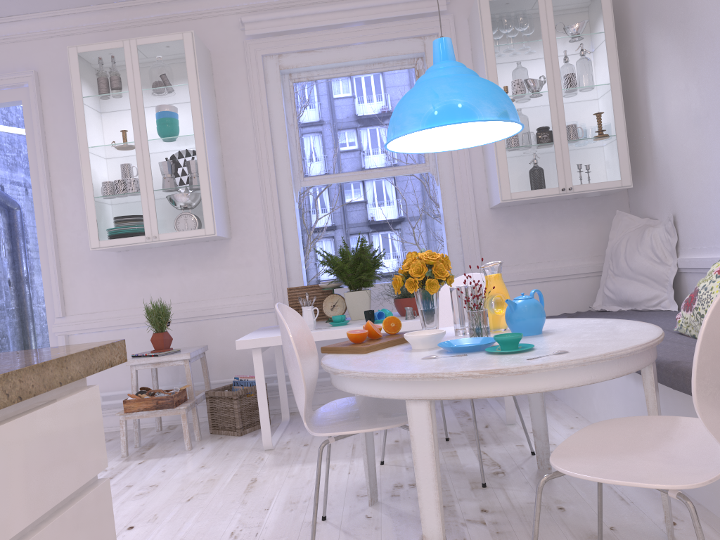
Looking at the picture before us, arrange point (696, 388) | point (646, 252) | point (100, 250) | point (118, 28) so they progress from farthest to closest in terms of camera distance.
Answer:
point (118, 28)
point (100, 250)
point (646, 252)
point (696, 388)

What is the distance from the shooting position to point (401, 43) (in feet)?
14.2

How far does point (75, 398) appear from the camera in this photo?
101 cm

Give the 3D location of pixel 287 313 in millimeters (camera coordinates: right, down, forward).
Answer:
(-254, 151, 2175)

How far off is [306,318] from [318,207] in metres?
4.36

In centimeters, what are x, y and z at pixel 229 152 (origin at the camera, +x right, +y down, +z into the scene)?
(-91, -82, 434)

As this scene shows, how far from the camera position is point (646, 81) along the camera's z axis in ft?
12.4

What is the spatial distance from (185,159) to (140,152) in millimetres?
292

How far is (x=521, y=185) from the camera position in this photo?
3.89 m

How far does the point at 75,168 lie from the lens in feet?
14.3

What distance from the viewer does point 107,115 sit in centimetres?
396

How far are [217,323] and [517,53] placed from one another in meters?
2.66

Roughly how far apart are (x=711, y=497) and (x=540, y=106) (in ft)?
8.34

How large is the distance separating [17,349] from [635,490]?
475 cm

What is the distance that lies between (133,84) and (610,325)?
127 inches

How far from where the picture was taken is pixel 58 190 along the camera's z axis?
14.4ft

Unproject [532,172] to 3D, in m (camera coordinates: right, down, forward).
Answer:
(1.07, -0.61, 3.88)

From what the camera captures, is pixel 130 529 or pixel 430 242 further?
pixel 430 242

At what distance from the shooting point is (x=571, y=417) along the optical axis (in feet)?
11.0

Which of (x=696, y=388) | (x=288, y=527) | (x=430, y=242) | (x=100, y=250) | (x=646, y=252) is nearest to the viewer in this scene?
(x=696, y=388)

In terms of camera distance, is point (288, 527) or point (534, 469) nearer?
point (288, 527)

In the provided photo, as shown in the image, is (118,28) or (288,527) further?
(118,28)

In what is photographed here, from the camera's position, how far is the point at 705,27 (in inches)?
122
